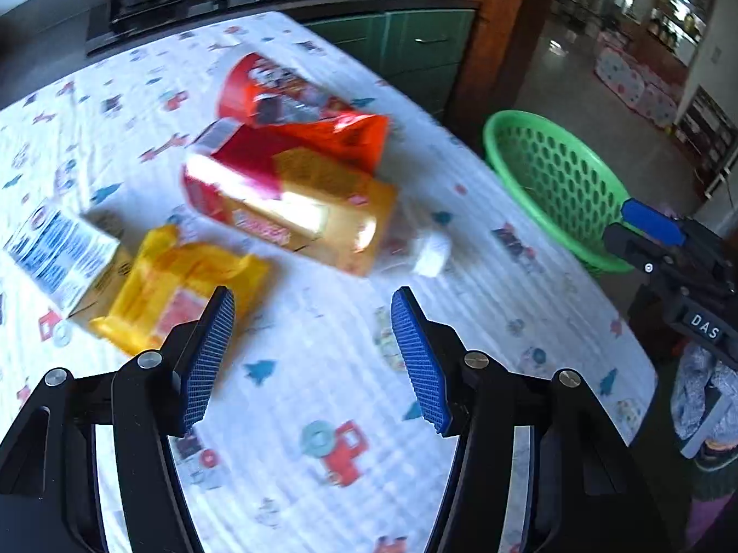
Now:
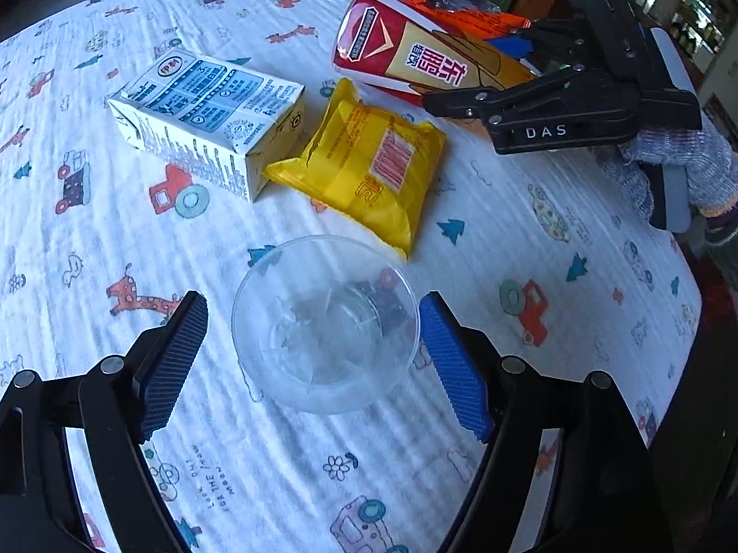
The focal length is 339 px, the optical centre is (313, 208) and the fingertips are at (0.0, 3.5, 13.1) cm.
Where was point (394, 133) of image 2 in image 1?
[186, 289]
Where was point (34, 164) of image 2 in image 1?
out of view
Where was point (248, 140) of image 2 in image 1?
[71, 302]
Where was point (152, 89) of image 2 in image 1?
[26, 242]
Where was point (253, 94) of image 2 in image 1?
[84, 253]
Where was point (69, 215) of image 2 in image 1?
out of view
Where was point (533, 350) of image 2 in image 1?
[337, 491]
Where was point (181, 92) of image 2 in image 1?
[42, 247]
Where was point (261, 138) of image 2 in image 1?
[80, 300]
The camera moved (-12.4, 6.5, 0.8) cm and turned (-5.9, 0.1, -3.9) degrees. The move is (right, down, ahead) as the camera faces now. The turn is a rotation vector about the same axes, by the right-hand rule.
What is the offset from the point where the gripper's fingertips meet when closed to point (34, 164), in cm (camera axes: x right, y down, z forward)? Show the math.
In image 1: out of view, so can't triangulate
Estimated depth: about 19.5 cm
Right of the camera: about -21.7 cm
Down from the camera: about -3.4 cm
From the fingertips = (right, down, depth) - fingertips = (-21.7, -3.4, 19.5) - (0.0, 3.5, 13.1) = (-21.7, -6.9, 6.4) cm
If I closed now, would that point be between the fingertips? no
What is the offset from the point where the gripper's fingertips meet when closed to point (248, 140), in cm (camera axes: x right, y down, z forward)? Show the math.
In image 1: (71, 302)
Lens distortion: too large to triangulate
Estimated depth: about 16.3 cm
Right of the camera = (x - centre x) * depth / focal length = (248 - 313) * 16.3 / 339 = -3.1 cm
Down from the camera = (y - centre y) * depth / focal length = (140 - 208) * 16.3 / 339 = -3.3 cm
From the fingertips = (right, down, depth) - fingertips = (-3.1, -3.3, 16.3) - (0.0, 3.5, 13.1) = (-3.1, -6.8, 3.2) cm
If I closed now, would that point be between the fingertips? no
